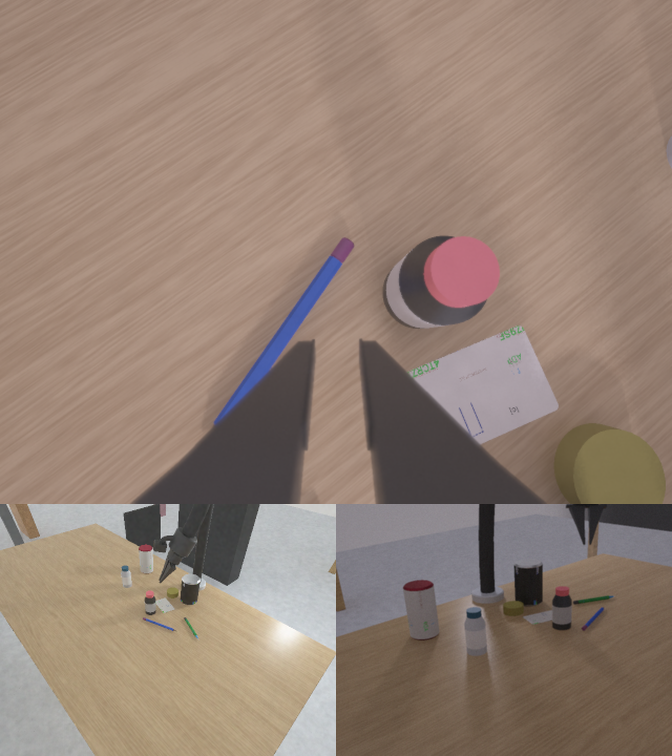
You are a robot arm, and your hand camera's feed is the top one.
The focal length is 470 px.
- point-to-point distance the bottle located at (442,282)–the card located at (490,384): 12cm
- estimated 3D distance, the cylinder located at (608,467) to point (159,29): 39cm
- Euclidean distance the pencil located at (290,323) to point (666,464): 24cm
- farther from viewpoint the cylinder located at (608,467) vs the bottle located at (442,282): the cylinder
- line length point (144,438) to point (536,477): 23cm
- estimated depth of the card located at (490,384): 28cm
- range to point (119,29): 32cm
